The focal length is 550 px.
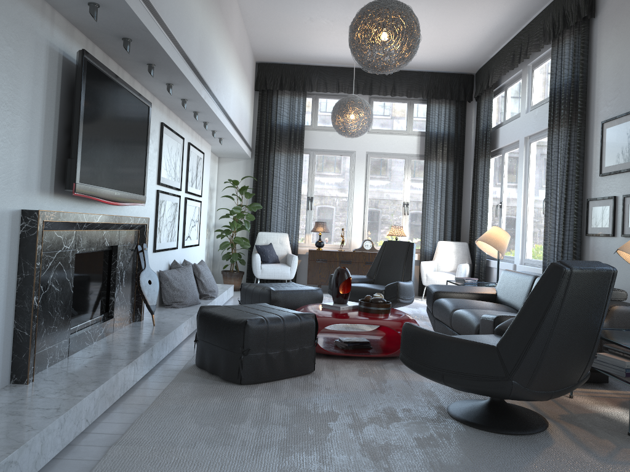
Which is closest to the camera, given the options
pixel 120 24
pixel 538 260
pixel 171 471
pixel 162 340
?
pixel 171 471

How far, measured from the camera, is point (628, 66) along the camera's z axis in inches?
169

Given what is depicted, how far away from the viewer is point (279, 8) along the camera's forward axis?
6.01m

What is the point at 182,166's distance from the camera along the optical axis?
209 inches

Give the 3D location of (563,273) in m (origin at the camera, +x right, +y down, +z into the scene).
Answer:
(1.01, 0.24, 2.22)

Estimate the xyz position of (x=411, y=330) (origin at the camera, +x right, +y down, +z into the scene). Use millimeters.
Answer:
(479, 577, 2692)

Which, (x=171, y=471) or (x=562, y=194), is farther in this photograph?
(x=562, y=194)

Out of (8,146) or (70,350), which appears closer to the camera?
(8,146)

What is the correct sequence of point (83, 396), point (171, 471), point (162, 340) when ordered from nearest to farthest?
point (171, 471) < point (83, 396) < point (162, 340)

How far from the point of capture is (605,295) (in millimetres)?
2365

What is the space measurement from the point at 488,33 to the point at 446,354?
198 inches

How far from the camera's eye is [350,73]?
795 cm

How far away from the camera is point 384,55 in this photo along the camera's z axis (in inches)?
144

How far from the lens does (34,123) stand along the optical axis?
97.8 inches

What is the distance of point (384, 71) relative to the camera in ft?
12.5

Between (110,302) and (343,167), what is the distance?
16.5 feet

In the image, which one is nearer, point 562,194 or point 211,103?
point 211,103

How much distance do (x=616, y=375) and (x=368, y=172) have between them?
18.3ft

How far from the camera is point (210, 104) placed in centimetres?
465

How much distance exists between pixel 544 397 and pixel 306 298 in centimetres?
260

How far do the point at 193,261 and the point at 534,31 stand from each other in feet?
14.7

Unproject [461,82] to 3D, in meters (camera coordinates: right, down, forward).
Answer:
(2.15, -1.93, 7.97)

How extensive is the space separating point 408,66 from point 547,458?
6.42m
